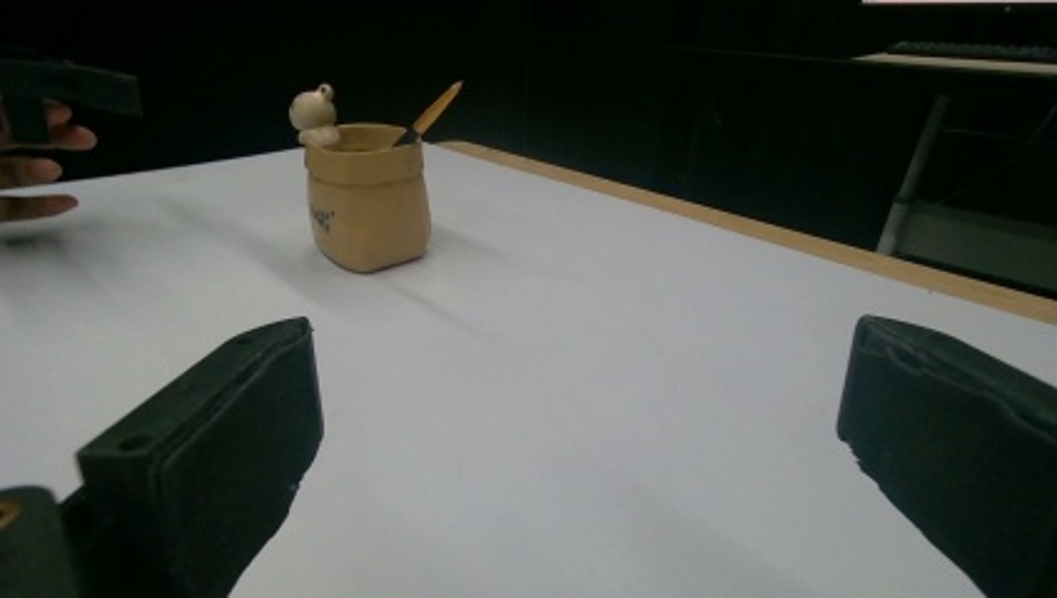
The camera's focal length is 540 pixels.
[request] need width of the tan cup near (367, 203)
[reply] 7.0 cm
